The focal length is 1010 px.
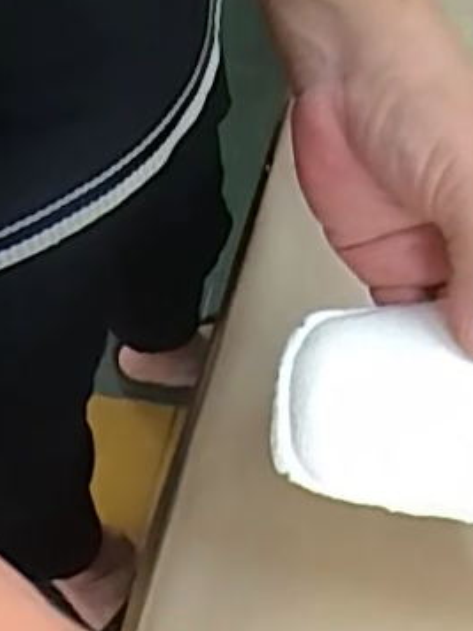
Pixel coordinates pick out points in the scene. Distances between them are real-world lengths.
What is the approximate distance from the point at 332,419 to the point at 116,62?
162 millimetres

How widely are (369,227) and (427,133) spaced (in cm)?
4.8

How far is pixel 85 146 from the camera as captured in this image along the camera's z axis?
39.5cm

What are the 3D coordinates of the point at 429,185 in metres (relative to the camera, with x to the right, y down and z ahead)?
(0.059, -0.040, 0.306)

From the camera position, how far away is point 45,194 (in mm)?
398

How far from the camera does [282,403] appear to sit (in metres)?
0.324

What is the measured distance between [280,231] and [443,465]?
0.187 metres

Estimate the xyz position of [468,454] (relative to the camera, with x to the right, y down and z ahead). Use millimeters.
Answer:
(69, 41, 301)

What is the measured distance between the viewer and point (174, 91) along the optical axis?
431 mm

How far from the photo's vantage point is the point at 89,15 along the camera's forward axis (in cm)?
35.4

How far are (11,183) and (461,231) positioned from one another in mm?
174

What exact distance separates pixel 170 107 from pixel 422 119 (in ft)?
0.511

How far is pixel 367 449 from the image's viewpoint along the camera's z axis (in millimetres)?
309

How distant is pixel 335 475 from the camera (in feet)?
1.017

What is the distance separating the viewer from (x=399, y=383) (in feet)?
1.035

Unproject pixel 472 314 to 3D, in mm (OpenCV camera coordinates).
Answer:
(72, 0, 307)

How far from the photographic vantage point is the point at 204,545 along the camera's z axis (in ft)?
1.281
